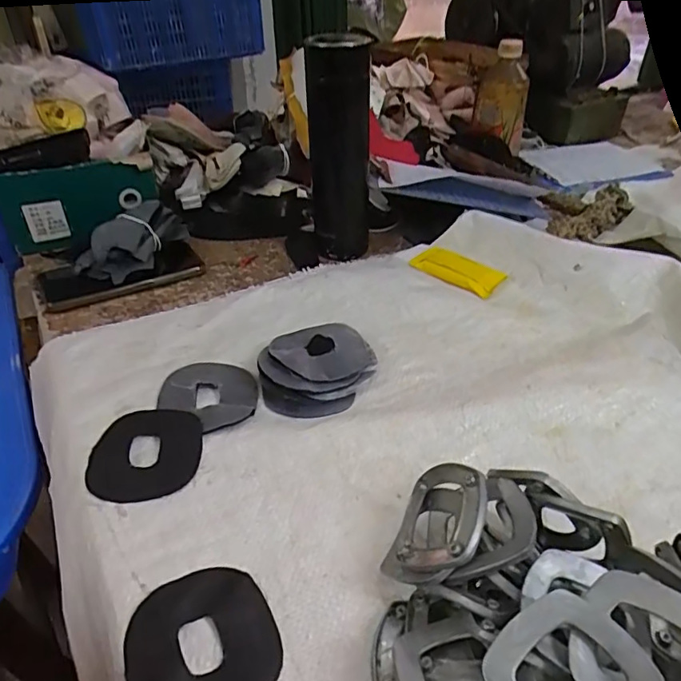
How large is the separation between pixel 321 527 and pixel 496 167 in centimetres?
64.9

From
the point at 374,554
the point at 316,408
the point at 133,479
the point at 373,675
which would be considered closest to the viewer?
the point at 373,675

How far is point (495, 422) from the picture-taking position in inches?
15.87

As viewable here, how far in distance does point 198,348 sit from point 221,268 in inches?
6.02

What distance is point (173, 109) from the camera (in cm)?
72.9

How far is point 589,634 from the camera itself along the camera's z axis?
0.764 ft

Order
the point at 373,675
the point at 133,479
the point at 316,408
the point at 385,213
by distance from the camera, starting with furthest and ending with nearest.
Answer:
the point at 385,213
the point at 316,408
the point at 133,479
the point at 373,675

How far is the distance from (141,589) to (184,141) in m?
0.67

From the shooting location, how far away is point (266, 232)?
721 millimetres

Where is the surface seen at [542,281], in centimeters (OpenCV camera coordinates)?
(21.6, -6.3, 56.6)

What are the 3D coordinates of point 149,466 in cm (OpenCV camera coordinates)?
(-13.5, 8.9, 37.4)

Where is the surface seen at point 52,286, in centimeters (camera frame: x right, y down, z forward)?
(-34.7, -6.5, 63.9)

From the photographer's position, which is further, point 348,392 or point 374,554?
point 348,392

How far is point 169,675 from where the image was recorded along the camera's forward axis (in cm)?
27.0

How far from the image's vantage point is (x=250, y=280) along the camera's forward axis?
0.59m

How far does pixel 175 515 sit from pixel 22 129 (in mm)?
560

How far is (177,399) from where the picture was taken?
0.42 metres

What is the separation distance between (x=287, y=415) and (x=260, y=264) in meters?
0.26

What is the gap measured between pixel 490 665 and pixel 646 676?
0.06 metres

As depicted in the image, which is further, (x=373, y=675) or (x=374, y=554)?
(x=374, y=554)

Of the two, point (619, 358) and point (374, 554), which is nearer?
point (374, 554)

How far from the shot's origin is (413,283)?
567 millimetres

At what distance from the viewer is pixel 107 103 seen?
71.9 cm
